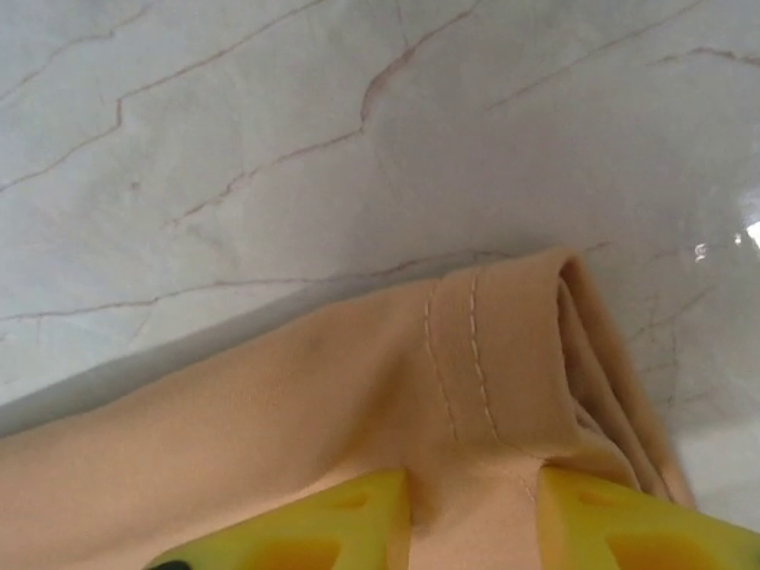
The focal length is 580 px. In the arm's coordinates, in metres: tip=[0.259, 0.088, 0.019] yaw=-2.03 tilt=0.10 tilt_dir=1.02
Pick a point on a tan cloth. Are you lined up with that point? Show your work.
Tan cloth: at (474, 377)
Spot straight below the gripper: (471, 498)
Error right in the picture ≈ 0.001 m
Error up in the picture ≈ 0.025 m
Picture right, in the arm's axes = (cos(yaw), sin(yaw)) = (cos(-2.03), sin(-2.03)) = (-0.443, -0.896)
Picture up, in the arm's axes = (-sin(yaw), cos(yaw)) = (0.896, -0.443)
Move = error right × picture right + error up × picture up = 0.001 × (-0.443, -0.896) + 0.025 × (0.896, -0.443) = (0.022, -0.012) m
New position = tip + move = (0.259, 0.088) + (0.022, -0.012) = (0.281, 0.076) m
Length of the move = √(0.022² + (-0.012)²) = 0.025 m
Lined up (within 0.02 m)? 0.025 ≥ 0.02, so no
